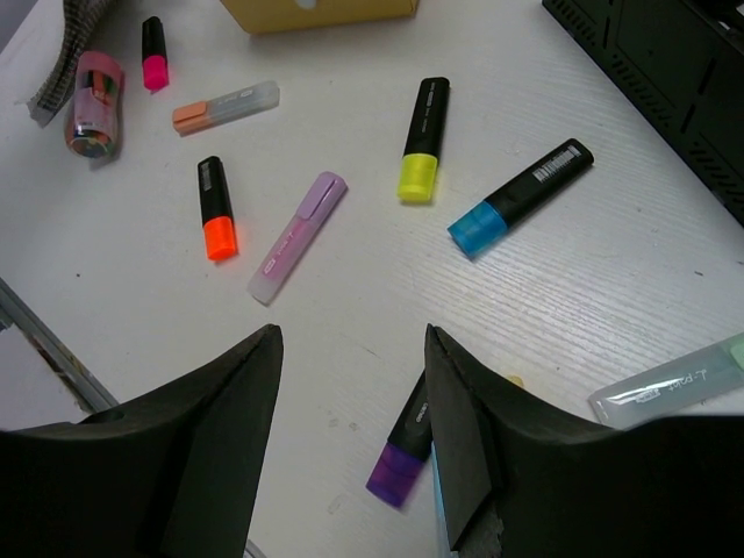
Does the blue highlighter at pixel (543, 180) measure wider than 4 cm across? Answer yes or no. no
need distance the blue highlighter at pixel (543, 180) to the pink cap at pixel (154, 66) 44.0 cm
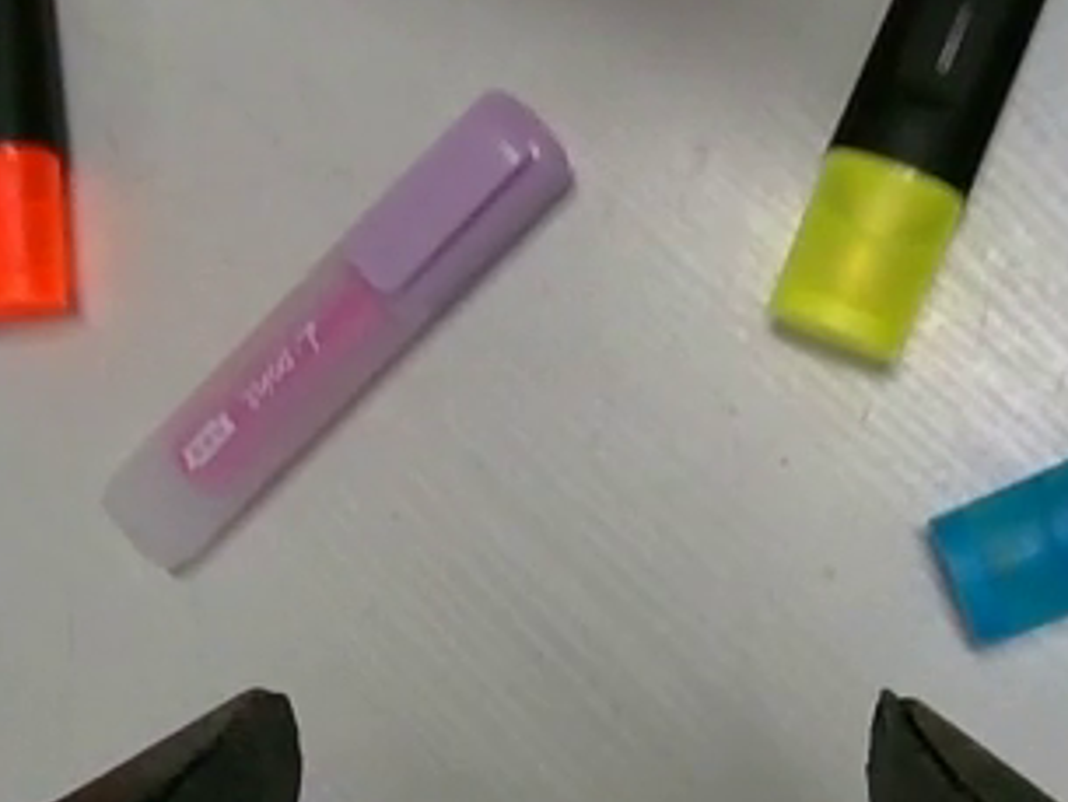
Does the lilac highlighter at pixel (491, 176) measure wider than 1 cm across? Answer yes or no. yes
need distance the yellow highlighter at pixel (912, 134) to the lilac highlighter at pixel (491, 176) 7.9 cm
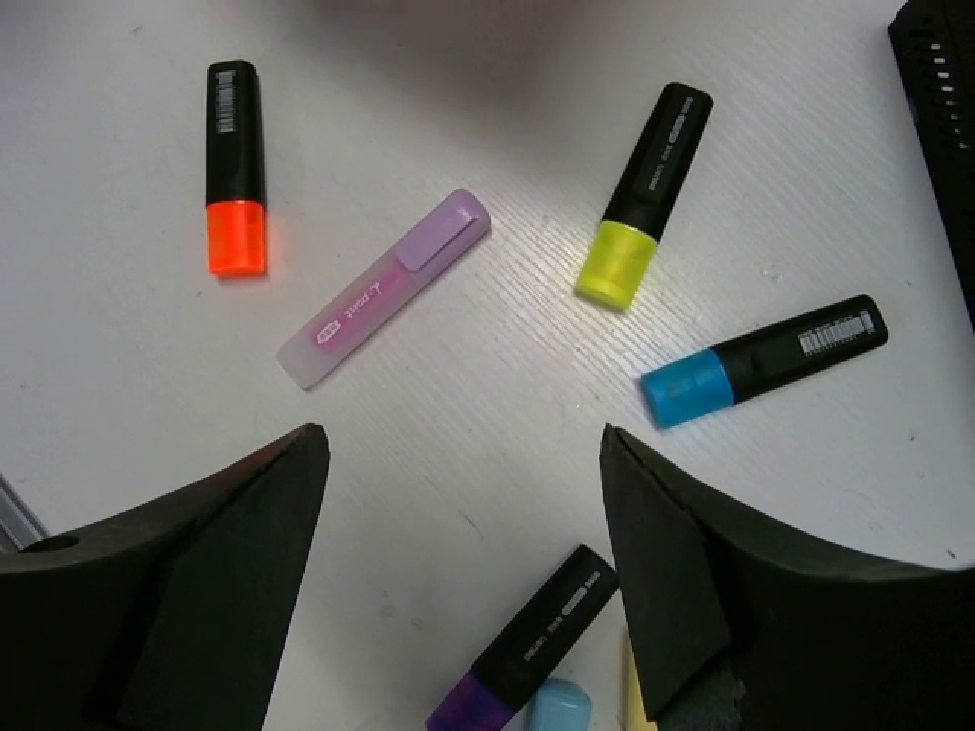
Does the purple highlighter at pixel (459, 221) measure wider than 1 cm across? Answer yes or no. yes
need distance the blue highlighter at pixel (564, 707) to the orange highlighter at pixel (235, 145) 29.4 cm
